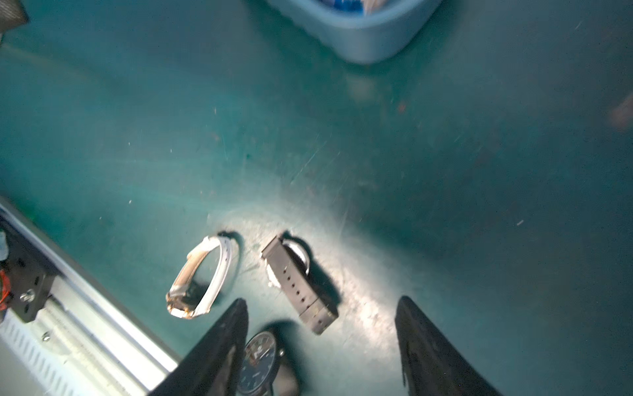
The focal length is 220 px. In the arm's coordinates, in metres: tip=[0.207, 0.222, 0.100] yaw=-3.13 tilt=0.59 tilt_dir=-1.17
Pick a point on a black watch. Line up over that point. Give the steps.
Black watch: pixel (267, 373)
Going straight down, the gripper lands at: (349, 267)
Gap right in the picture ≈ -0.056 m
Gap up in the picture ≈ -0.066 m
Picture right, in the arm's axes = (cos(yaw), sin(yaw)) = (cos(-3.13), sin(-3.13)) = (-1.000, -0.012)
Picture up, in the arm's axes = (-sin(yaw), cos(yaw)) = (0.012, -1.000)
Move = gap right × picture right + gap up × picture up = -0.056 × (-1.000, -0.012) + (-0.066) × (0.012, -1.000) = (0.055, 0.067) m
New position = tip + move = (0.207, 0.222) + (0.055, 0.067) = (0.262, 0.289) m
Length of the move = √(0.055² + 0.067²) = 0.087 m
Lined up before the move (within 0.02 m)? 0.087 ≥ 0.02, so no
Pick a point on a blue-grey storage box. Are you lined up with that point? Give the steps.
Blue-grey storage box: pixel (366, 39)
Going straight down, the gripper lands at: (349, 267)
Gap right in the picture ≈ 0.017 m
Gap up in the picture ≈ 0.147 m
Picture right, in the arm's axes = (cos(yaw), sin(yaw)) = (cos(-3.13), sin(-3.13)) = (-1.000, -0.012)
Picture up, in the arm's axes = (-sin(yaw), cos(yaw)) = (0.012, -1.000)
Move = gap right × picture right + gap up × picture up = 0.017 × (-1.000, -0.012) + 0.147 × (0.012, -1.000) = (-0.015, -0.147) m
New position = tip + move = (0.207, 0.222) + (-0.015, -0.147) = (0.192, 0.075) m
Length of the move = √((-0.015)² + (-0.147)²) = 0.148 m
Lined up (within 0.02 m)? 0.148 ≥ 0.02, so no
